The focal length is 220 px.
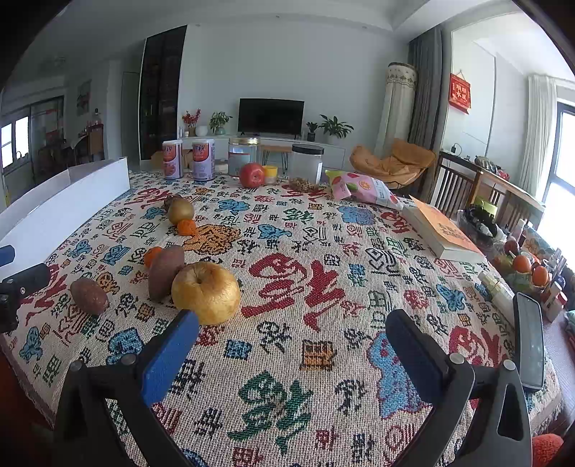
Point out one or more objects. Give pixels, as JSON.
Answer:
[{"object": "window", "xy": [564, 172]}]

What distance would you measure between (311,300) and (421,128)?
2665mm

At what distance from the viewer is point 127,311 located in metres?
0.19

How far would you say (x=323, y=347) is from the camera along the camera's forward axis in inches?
7.70

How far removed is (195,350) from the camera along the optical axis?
0.571 feet

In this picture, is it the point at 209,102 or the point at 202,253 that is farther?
the point at 209,102

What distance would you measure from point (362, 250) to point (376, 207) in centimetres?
23.5

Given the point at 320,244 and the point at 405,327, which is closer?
the point at 405,327

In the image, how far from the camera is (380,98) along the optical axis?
2.28 m

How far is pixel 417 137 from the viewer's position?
2048 mm

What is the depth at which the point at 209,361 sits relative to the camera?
16.9cm

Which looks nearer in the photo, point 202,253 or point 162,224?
point 202,253

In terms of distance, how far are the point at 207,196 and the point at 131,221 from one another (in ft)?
0.61

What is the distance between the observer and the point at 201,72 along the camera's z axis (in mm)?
2227

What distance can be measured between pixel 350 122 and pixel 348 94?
40.1 centimetres

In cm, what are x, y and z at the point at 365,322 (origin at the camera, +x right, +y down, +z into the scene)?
(8.1, 8.2, 22.3)

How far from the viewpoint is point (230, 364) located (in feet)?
0.56

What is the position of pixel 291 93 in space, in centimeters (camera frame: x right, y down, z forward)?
(1.6, -200.3, 239.4)
